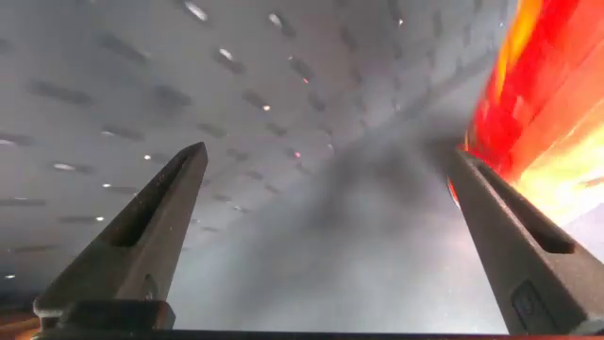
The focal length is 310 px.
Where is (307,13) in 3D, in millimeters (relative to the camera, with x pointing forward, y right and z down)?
(119, 2, -63)

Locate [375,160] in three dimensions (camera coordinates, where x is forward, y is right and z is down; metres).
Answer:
(0.212, 0.050, -0.010)

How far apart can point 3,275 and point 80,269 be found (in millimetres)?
109

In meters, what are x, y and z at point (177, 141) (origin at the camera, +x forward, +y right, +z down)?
(0.135, -0.055, -0.015)

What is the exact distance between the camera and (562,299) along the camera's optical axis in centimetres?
7.1

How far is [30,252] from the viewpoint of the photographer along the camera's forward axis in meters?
0.138

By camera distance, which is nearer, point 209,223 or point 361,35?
point 361,35

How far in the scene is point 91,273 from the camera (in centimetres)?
7.2

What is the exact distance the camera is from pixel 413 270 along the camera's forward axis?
0.177 meters

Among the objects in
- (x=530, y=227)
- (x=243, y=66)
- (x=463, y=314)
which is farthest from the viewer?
(x=463, y=314)

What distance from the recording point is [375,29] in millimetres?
144

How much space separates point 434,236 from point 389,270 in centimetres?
3.4

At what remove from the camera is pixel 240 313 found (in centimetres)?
19.0

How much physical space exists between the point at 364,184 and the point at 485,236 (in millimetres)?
107

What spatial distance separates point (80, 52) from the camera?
3.60 inches

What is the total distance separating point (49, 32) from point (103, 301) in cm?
7.5

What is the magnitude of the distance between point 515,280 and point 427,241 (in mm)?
97

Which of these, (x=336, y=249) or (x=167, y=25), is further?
(x=336, y=249)

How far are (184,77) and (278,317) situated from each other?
14.4 cm

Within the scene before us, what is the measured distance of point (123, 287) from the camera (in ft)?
0.231

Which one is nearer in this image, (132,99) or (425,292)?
(132,99)

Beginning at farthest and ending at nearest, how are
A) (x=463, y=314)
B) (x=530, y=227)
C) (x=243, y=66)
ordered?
(x=463, y=314) → (x=243, y=66) → (x=530, y=227)

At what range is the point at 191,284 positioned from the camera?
0.673 feet
